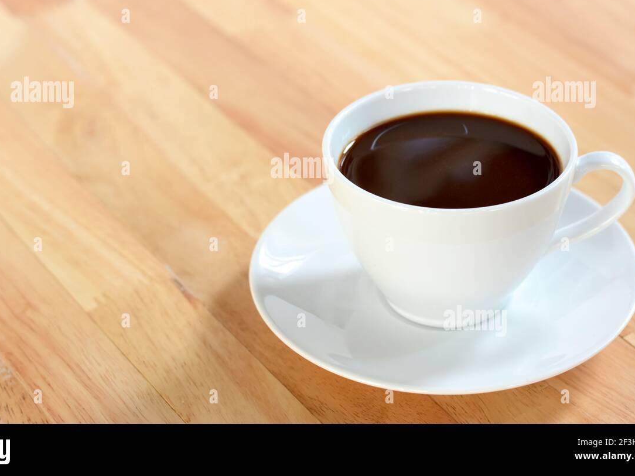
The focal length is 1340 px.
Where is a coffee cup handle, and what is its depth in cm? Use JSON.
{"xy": [606, 210], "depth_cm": 49.0}
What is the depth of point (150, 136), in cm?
62.3
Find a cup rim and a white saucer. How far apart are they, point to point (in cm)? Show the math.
Cup rim: at (408, 86), depth ≈ 51.4 cm
White saucer: at (429, 353), depth ≈ 47.0 cm
Difference in the image plane ≈ 9.7 cm
Depth difference = 51.4 - 47.0 = 4.4 cm
Distance = sqrt(difference in the image plane^2 + depth difference^2) = sqrt(9.7^2 + 4.4^2) = 10.7 cm
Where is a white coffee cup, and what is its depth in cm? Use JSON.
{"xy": [460, 237], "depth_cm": 45.6}
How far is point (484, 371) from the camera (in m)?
0.459
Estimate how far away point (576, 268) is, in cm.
50.3
